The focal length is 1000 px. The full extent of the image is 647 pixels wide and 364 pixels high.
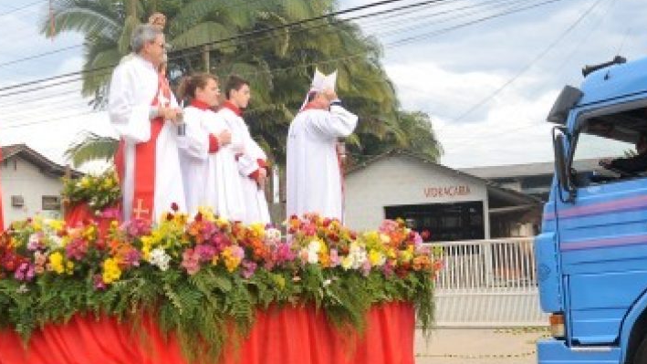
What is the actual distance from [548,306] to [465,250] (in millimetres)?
9393

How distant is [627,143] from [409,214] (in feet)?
55.6

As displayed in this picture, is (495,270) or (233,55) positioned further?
(233,55)

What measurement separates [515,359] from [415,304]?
6.91 meters

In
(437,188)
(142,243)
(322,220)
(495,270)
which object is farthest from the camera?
(437,188)

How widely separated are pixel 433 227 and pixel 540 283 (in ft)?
56.7

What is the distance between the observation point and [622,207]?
7680 mm

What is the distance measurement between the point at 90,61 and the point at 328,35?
644cm

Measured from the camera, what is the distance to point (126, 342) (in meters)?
5.66

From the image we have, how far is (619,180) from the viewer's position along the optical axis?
307 inches

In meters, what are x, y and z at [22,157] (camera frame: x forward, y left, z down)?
(32.41, 9.77, -0.80)

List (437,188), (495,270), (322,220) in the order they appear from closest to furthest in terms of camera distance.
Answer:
1. (322,220)
2. (495,270)
3. (437,188)

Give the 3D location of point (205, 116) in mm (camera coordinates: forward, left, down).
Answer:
(7976, 939, -524)

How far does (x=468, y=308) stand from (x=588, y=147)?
969cm

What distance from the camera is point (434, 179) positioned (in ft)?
78.6

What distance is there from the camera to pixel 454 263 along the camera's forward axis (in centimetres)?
1755

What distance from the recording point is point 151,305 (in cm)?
553

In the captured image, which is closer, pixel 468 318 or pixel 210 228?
pixel 210 228

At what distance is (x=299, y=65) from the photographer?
26327 mm

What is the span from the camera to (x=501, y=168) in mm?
51016

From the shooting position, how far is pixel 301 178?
862 centimetres

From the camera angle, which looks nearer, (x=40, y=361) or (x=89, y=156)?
(x=40, y=361)

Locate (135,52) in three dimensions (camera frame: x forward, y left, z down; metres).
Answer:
(7.63, 1.44, -0.99)
